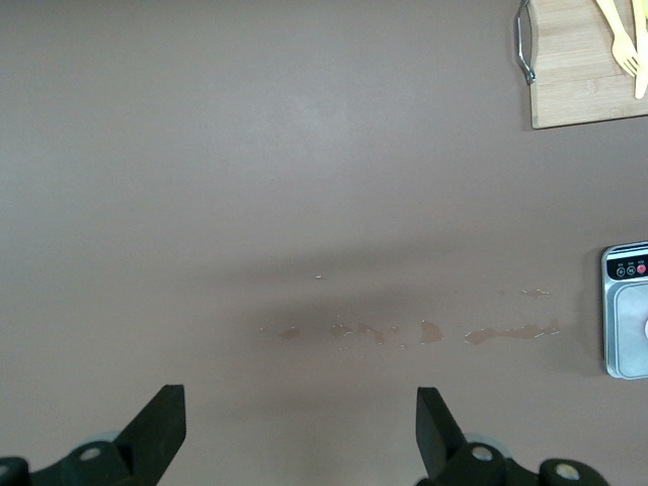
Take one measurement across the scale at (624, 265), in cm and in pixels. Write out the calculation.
True size: about 19.3 cm
Opposite edges: (624, 245), (624, 378)
Apparent size = 378 - 245 = 133 px
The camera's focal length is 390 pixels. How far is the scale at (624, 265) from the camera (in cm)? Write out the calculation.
Distance from the camera = focal length * true size / apparent size = 390 * 19.3 / 133 = 56.6 cm
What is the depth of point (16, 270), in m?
0.564
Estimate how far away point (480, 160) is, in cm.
54.3
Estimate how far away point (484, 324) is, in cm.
58.4
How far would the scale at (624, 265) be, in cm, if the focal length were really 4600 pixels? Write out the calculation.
Distance from the camera = focal length * true size / apparent size = 4600 * 19.3 / 133 = 667.5 cm
